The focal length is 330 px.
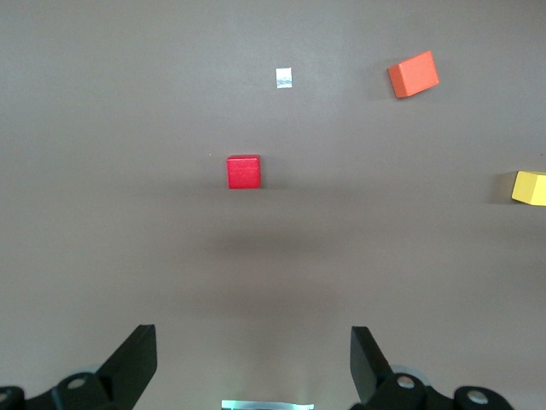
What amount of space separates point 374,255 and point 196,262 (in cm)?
32.8

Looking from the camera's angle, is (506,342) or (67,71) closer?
(67,71)

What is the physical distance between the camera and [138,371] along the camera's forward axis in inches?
5.15

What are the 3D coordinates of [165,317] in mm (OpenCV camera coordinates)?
(-215, 211, 640)

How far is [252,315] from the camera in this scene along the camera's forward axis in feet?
2.094

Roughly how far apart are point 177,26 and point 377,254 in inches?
19.99

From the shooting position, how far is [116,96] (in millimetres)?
536

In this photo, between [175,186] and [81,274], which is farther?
[81,274]

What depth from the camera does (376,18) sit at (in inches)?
19.94

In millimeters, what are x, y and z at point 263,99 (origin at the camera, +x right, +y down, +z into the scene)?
(-20, -177, 537)

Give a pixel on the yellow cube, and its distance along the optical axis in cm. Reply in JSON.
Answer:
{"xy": [528, 187], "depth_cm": 54.4}

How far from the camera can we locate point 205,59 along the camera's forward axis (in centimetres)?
52.2

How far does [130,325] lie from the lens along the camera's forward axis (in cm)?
64.4

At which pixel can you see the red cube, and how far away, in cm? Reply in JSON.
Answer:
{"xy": [243, 172], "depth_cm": 51.8}

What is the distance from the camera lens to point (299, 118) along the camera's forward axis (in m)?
0.545

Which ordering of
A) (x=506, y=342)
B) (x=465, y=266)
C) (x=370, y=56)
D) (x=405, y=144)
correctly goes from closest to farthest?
(x=370, y=56), (x=405, y=144), (x=465, y=266), (x=506, y=342)

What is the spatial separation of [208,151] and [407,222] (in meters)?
0.370

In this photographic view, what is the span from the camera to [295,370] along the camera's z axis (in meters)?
0.671

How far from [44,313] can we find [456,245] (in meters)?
0.794
